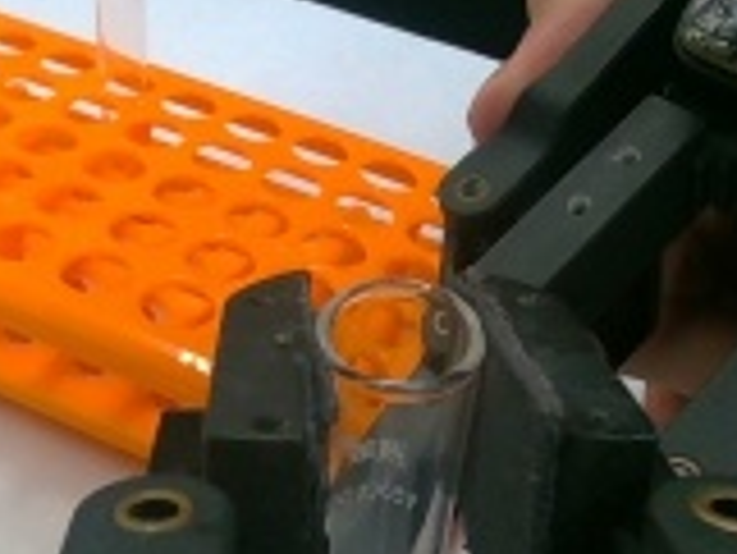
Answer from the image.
Q1. Which object has the greater depth, pixel (707, 528) or pixel (25, 473)?
A) pixel (707, 528)
B) pixel (25, 473)
A1. B

Q2. distance from pixel (423, 423) to pixel (276, 441)?
A) 3.5 cm
B) 1.7 cm
A2. B

Q3. Depth estimate for pixel (276, 441), please.
A) 4.9 cm
B) 3.1 cm
C) 1.9 cm
D) 7.7 cm
A3. D

Q4. Depth check: is pixel (249, 501) in front of pixel (377, 93) from the camera's point of view?
A) Yes
B) No
A4. A

Q5. distance from camera to pixel (592, 528)?
A) 7.9 cm
B) 12.3 cm
A5. A

Q6. Work out how far pixel (249, 501) is from pixel (377, 93).
A) 61.5 cm
B) 37.3 cm
C) 13.8 cm
D) 22.7 cm
A6. B

Q7. How much distance separates the camera from pixel (423, 423)?
A) 13.6 cm
B) 8.9 cm
A7. B

Q8. Q: distance between pixel (707, 528) and pixel (25, 473)?
A) 13.5 cm
B) 8.6 cm
C) 21.1 cm
D) 32.9 cm
A8. C

